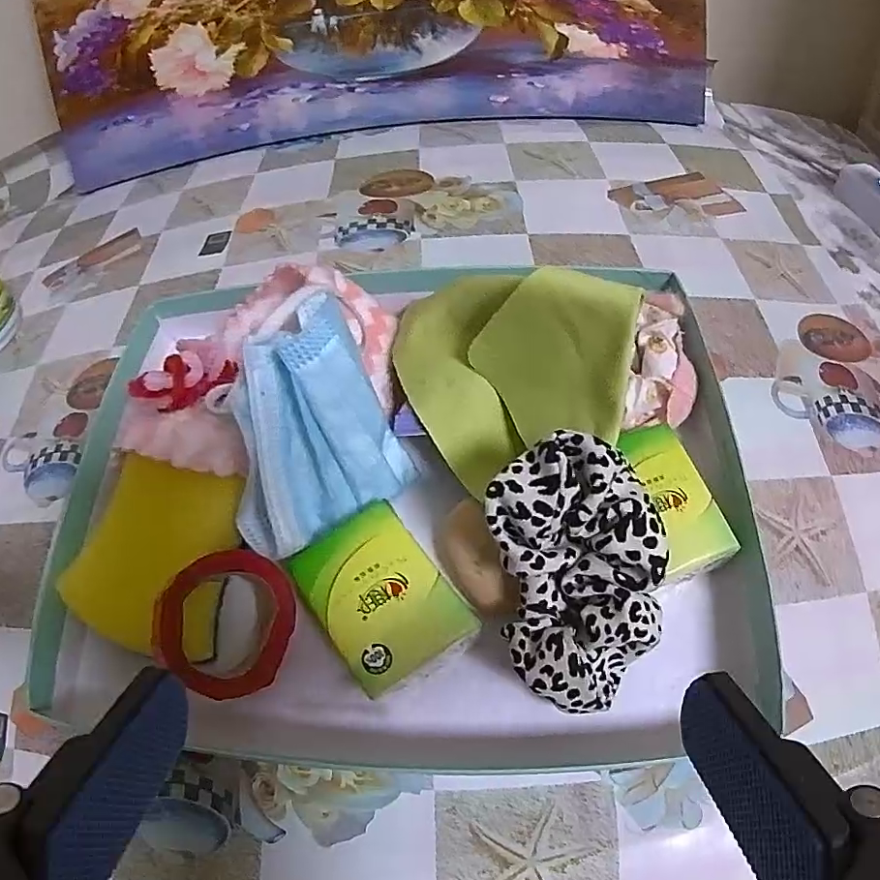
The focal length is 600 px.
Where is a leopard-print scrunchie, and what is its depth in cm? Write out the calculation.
Pixel: (576, 531)
Endpoints: (518, 580), (667, 557)
Apparent span = √((667 - 518)² + (580 - 557)²) = 151 px
Actual span ≈ 5.1 cm
Distance from the camera = focal length · actual span / apparent span = 600 · 5.1 / 151 = 20.3 cm
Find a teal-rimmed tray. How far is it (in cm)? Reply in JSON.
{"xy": [458, 718], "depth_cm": 21.0}
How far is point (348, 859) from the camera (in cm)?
18.8
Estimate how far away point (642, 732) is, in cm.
20.0
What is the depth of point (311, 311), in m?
0.203
